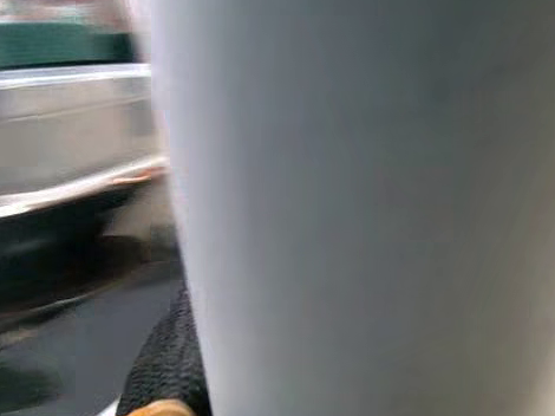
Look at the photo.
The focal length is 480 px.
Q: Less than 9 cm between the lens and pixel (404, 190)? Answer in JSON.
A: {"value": true}
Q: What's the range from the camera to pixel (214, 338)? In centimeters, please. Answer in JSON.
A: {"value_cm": 6.3}
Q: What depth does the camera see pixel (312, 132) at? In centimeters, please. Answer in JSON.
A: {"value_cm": 4.4}
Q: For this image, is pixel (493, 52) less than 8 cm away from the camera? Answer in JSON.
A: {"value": true}
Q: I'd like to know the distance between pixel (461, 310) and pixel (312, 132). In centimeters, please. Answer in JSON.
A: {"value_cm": 2.4}
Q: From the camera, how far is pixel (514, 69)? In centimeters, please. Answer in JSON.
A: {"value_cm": 3.9}
